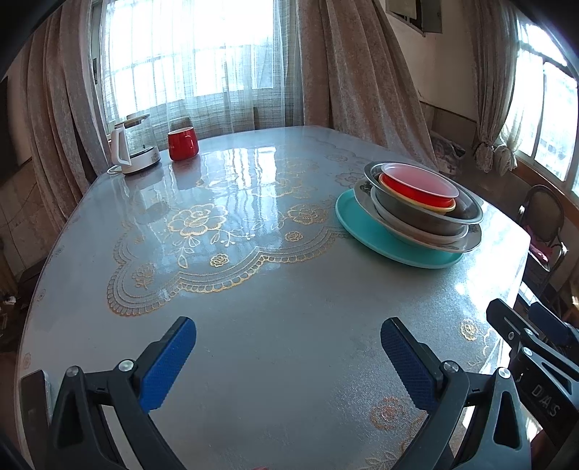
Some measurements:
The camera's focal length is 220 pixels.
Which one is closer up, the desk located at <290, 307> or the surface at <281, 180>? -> Looks like the desk located at <290, 307>.
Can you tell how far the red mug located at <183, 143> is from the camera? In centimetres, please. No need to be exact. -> The camera is 51 cm from the red mug located at <183, 143>.
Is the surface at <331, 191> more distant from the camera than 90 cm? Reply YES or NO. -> NO
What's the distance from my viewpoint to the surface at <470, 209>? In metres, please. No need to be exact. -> Maybe 0.21 m.
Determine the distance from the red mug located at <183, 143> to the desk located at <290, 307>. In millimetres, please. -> Straight line: 555 mm.
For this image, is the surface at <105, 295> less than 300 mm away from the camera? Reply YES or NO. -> YES
